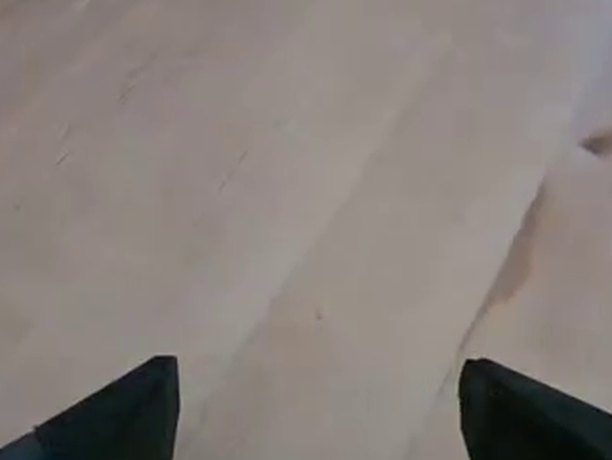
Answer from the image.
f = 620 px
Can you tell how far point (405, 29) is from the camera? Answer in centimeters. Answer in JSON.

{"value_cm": 20.3}

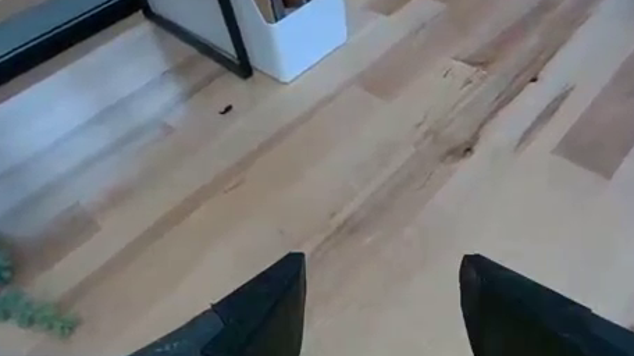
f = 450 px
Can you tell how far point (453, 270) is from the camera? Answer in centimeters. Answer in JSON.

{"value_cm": 28.6}

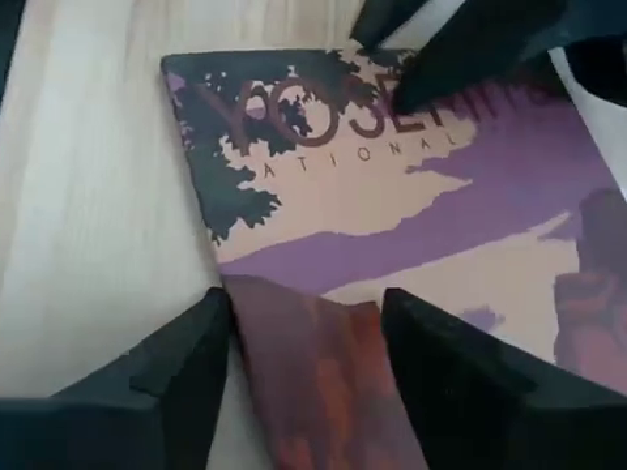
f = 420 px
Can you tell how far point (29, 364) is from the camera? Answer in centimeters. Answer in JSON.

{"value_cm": 7.9}

